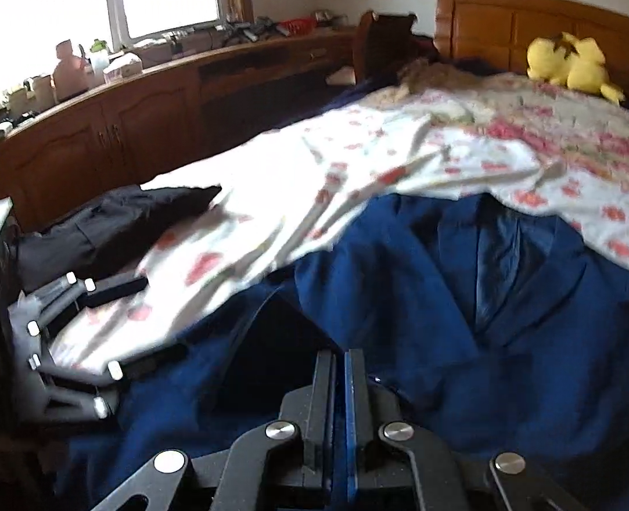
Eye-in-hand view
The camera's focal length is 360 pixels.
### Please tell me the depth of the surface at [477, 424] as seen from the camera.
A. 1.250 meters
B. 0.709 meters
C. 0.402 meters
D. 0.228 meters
D

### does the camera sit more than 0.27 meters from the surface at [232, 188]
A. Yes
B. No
A

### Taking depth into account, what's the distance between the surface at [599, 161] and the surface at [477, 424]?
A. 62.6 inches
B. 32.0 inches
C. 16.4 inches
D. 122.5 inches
B

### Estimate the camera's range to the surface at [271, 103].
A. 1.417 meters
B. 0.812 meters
A

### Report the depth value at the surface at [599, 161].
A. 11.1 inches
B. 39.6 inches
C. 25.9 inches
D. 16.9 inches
C

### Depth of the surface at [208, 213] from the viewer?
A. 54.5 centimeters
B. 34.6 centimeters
A

